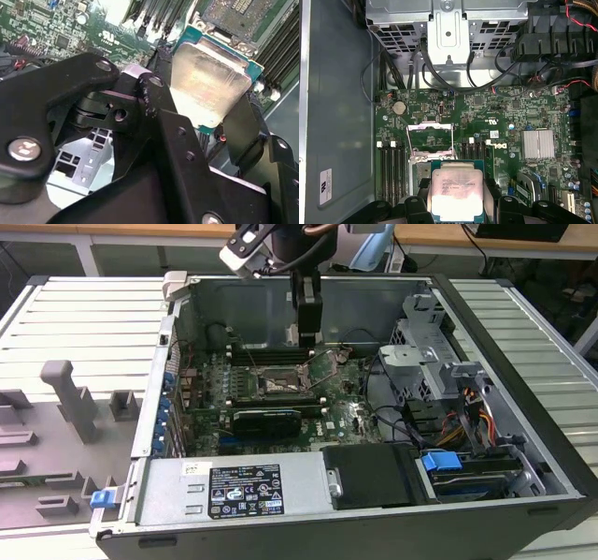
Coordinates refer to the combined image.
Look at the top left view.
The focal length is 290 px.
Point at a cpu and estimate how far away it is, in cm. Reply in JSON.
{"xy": [208, 84], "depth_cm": 14.5}
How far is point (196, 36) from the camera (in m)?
0.135
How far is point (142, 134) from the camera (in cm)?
9.5
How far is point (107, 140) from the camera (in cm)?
33.7
